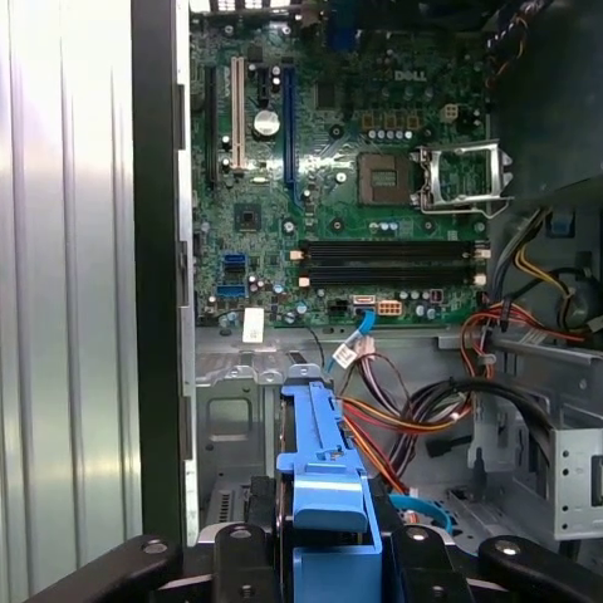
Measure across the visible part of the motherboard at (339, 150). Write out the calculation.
Real size ≈ 22.7 cm
Endpoints: (339, 40), (339, 324)
Size in pixels = 324 − 40 = 284 px
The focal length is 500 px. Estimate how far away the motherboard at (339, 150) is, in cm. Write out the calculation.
Depth = focal length × real size ÷ size in pixels = 500 × 22.7 ÷ 284 = 40.0 cm
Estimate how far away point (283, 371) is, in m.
0.28
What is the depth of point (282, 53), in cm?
39.3
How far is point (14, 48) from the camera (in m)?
0.39
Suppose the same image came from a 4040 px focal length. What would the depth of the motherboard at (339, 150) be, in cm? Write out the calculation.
Depth = focal length × real size ÷ size in pixels = 4040 × 22.7 ÷ 284 = 322.9 cm
